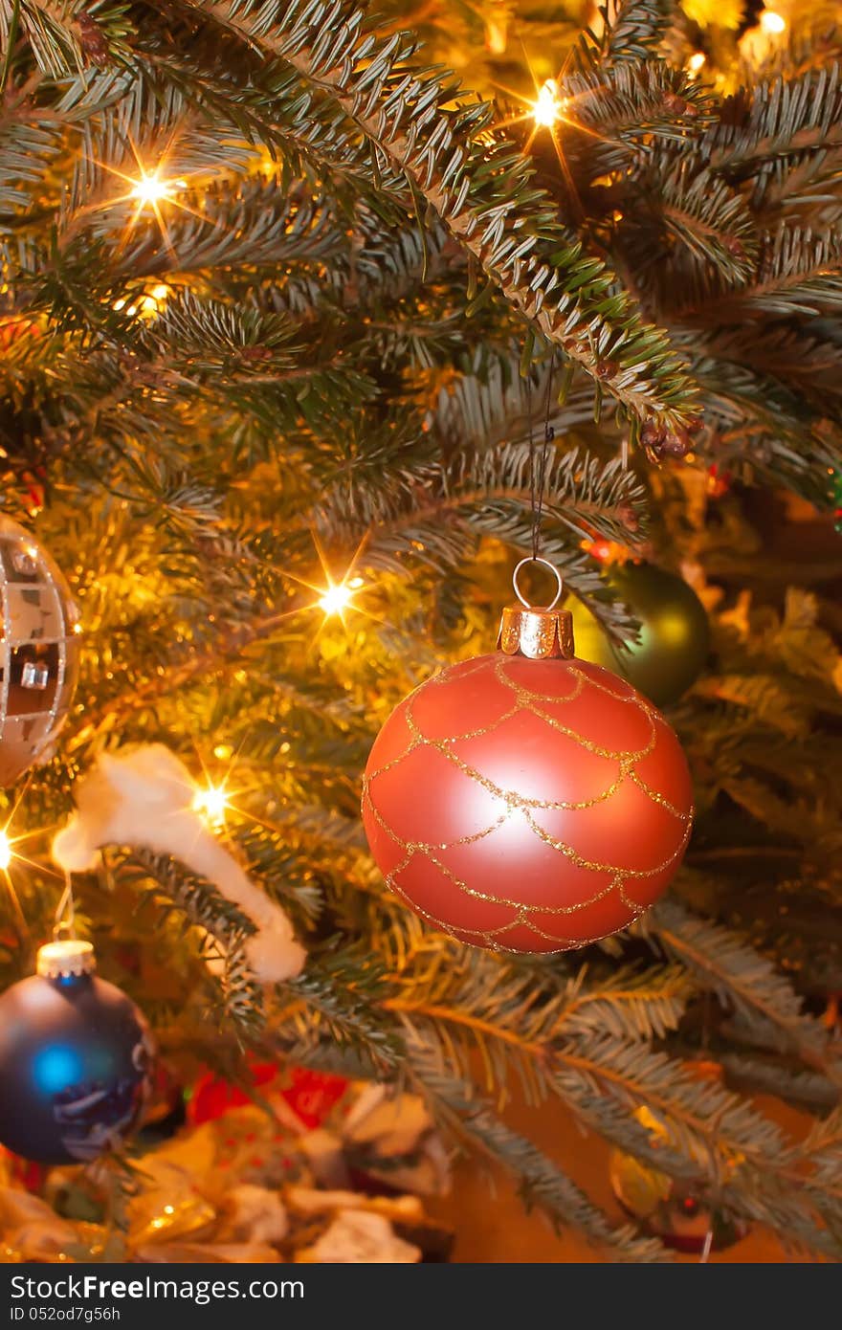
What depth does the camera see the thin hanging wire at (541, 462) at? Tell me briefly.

The depth of the thin hanging wire at (541, 462) is 38.4 cm.

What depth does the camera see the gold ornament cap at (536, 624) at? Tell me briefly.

The depth of the gold ornament cap at (536, 624) is 35.7 cm.

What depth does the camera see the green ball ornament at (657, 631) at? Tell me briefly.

The depth of the green ball ornament at (657, 631) is 44.3 cm.

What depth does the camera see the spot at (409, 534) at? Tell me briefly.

The depth of the spot at (409, 534) is 41.5 cm.

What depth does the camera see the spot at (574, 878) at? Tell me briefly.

The depth of the spot at (574, 878) is 33.6 cm.

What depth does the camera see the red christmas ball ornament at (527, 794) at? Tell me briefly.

The depth of the red christmas ball ornament at (527, 794) is 33.3 cm.

